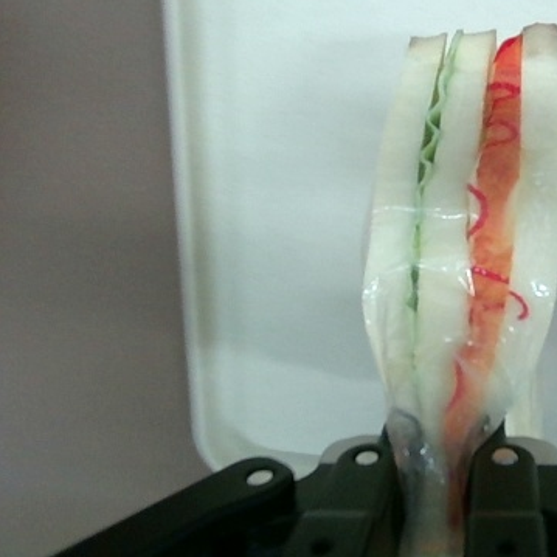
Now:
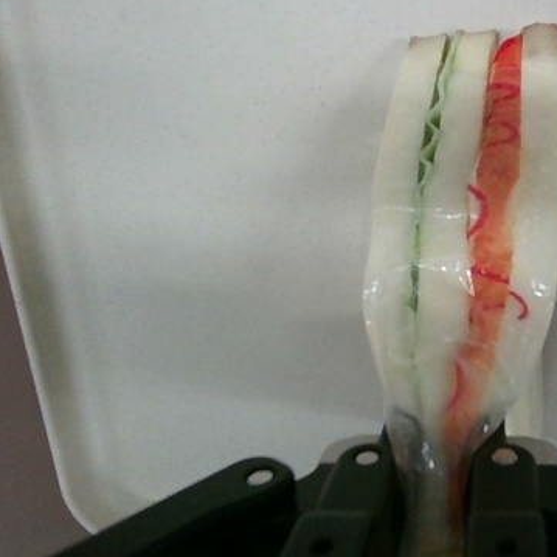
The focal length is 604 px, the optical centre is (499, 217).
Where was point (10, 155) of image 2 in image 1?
[192, 147]
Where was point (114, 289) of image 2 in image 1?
[260, 264]
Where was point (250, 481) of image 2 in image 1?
on the gripper
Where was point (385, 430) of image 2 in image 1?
on the gripper
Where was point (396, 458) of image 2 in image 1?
on the gripper
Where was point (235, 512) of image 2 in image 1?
on the gripper
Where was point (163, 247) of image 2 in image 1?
[308, 231]
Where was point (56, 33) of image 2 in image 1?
[246, 49]
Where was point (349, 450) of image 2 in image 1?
on the gripper
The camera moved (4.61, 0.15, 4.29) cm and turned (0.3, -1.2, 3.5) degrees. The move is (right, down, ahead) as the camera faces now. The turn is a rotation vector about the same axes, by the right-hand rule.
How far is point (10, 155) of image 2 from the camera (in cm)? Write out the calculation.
Match in image 1: (192, 147)
Lens distortion: small
With the camera's turn undone = (192, 147) rotated by (-0.3, 1.2, -3.5) degrees = (204, 169)
Disparity in x = 204 - 10 = 194 px
Pixels from centre = 204 - 499 = -295 px
Depth = (focal length × move right - pixels from centre × move ahead) / disparity = (604 × 4.61 - (-295) × 4.29) / 194 = (2784.44 - (-1265.55)) / 194 = 4049.99 / 194 = 20.9 cm
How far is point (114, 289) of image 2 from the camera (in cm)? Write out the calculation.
Match in image 1: (260, 264)
Lens distortion: small
With the camera's turn undone = (260, 264) rotated by (-0.3, 1.2, -3.5) degrees = (278, 281)
Disparity in x = 278 - 114 = 164 px
Pixels from centre = 278 - 499 = -221 px
Depth = (focal length × move right - pixels from centre × move ahead) / disparity = (604 × 4.61 - (-221) × 4.29) / 164 = (2784.44 - (-948.09)) / 164 = 3732.53 / 164 = 22.8 cm
